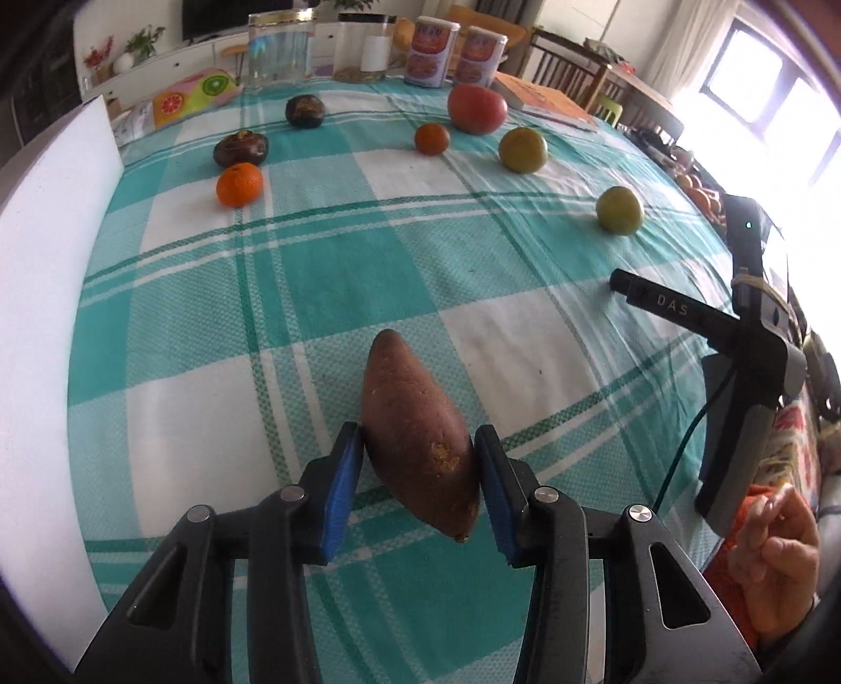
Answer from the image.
the dark round fruit located at 305,110 vs the brown sweet potato nearer	the brown sweet potato
measured distance the brown sweet potato located at 419,445 to the dark round fruit located at 305,110	12 inches
